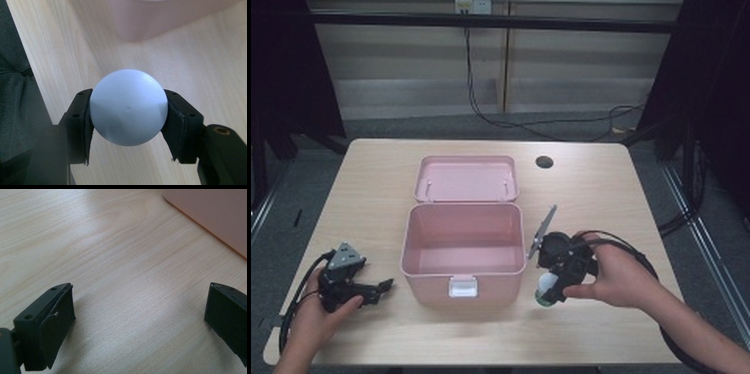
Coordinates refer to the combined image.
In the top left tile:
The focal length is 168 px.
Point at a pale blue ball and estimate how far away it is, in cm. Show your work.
Location: (127, 112)
Edges: (89, 108), (167, 108)
Span in pixels = 167 - 89 = 78 px
Real span ≈ 4.0 cm
Depth = focal length · real span / span in pixels = 168 · 4.0 / 78 = 8.6 cm
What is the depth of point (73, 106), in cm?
8.3
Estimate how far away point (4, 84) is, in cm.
28.2
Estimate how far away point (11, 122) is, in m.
0.272
